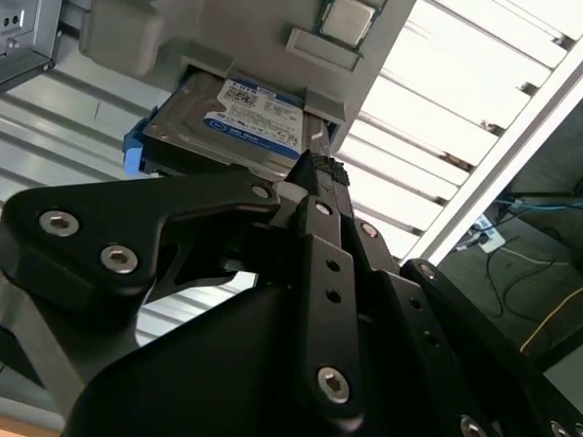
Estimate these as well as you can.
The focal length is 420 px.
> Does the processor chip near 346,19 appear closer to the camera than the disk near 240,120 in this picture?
nope
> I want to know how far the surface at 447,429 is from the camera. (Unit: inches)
2.5 in
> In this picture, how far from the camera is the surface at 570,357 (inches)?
67.1 in
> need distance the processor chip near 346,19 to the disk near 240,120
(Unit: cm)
11.6 cm
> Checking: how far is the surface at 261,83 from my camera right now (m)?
0.323 m
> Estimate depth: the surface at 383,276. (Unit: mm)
102 mm
